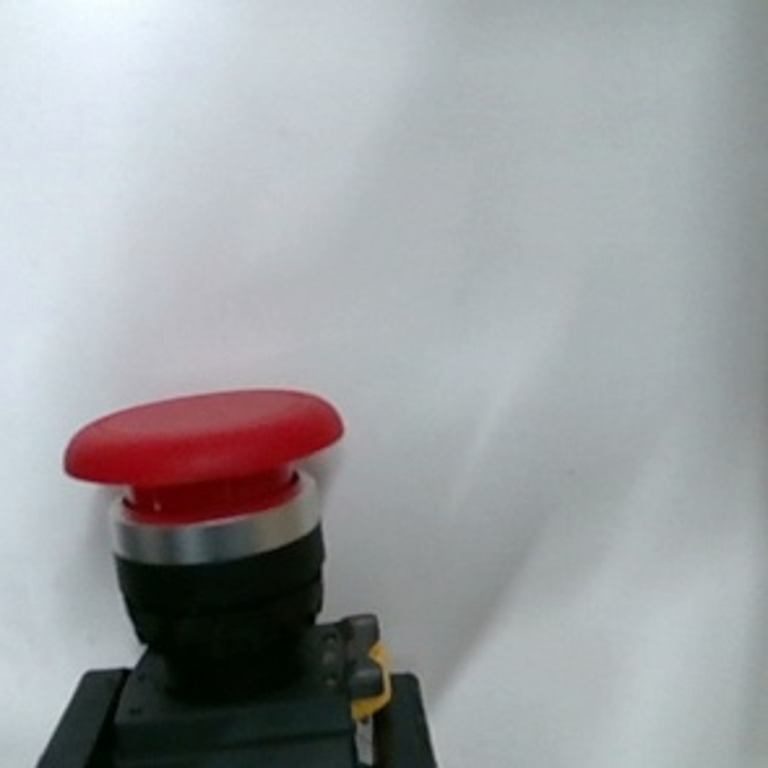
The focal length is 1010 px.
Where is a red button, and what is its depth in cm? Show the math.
Pixel: (209, 456)
Endpoints: (72, 474), (335, 441)
Size in the image = √((335 - 72)² + (474 - 441)²) = 265 px
Real size ≈ 3.6 cm
Distance from the camera = focal length × real size / size in the image = 1010 × 3.6 / 265 = 13.7 cm
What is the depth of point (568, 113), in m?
0.164
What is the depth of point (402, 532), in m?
0.175
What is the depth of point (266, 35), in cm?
14.9
